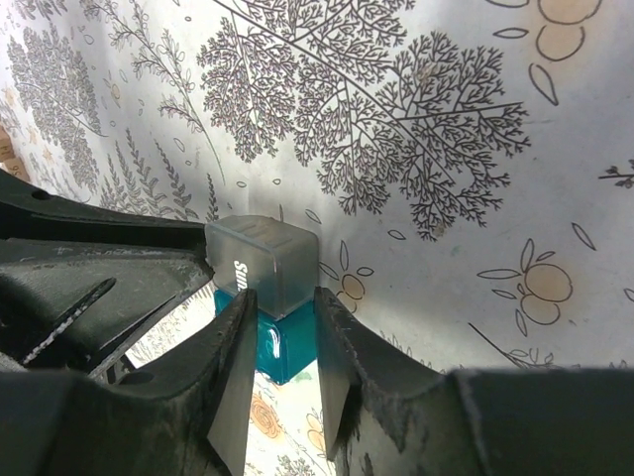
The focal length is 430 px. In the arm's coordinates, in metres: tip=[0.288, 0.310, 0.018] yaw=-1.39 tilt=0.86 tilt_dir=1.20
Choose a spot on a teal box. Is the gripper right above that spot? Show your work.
Teal box: pixel (285, 334)
Going straight down, the gripper lands at: (286, 295)
Gap right in the image ≈ 0.008 m
Gap up in the image ≈ -0.009 m
Image right, in the arm's axes = (cos(yaw), sin(yaw)) = (cos(-1.39), sin(-1.39)) = (0.180, -0.984)
Image up, in the arm's axes = (-sin(yaw), cos(yaw)) = (0.984, 0.180)
Move = gap right × image right + gap up × image up = 0.008 × (0.180, -0.984) + (-0.009) × (0.984, 0.180) = (-0.007, -0.009) m
Goal = tip + move = (0.288, 0.310) + (-0.007, -0.009) = (0.281, 0.301) m
Length of the move = √((-0.007)² + (-0.009)²) = 0.011 m
Lined up (within 0.02 m)? 0.011 < 0.02, so yes
